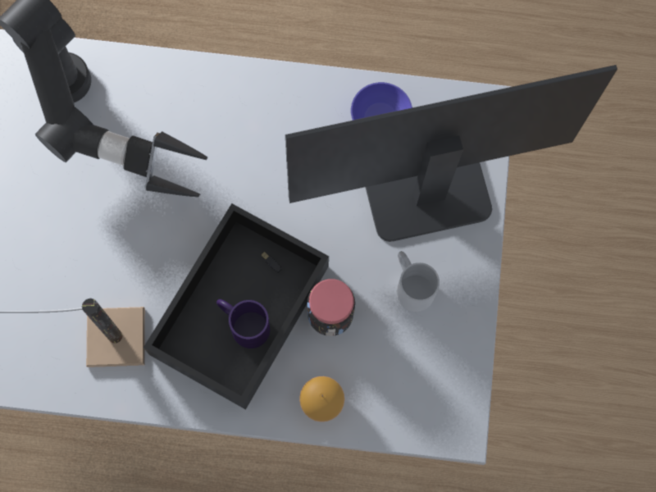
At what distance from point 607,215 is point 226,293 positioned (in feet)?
4.47

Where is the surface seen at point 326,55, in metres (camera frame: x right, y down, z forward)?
(-0.003, -0.524, 3.214)

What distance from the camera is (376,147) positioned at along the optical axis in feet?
6.16

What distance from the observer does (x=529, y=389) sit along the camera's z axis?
297.7 cm

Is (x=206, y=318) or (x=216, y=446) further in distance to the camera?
(x=216, y=446)

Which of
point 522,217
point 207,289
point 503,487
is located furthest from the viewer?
point 522,217

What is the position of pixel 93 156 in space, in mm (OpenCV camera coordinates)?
(-413, -158, 2056)

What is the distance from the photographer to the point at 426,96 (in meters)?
2.23

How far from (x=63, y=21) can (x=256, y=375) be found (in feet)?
2.28

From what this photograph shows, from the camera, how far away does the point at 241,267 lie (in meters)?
2.13

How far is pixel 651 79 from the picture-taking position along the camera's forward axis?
126.32 inches

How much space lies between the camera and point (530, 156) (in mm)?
3144

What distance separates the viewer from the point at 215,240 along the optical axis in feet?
6.79

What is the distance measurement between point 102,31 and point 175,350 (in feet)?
4.66

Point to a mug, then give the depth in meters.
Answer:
(247, 322), 2.100 meters

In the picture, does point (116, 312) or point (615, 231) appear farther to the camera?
point (615, 231)

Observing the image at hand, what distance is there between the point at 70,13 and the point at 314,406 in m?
1.69

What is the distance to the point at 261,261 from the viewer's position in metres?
2.13
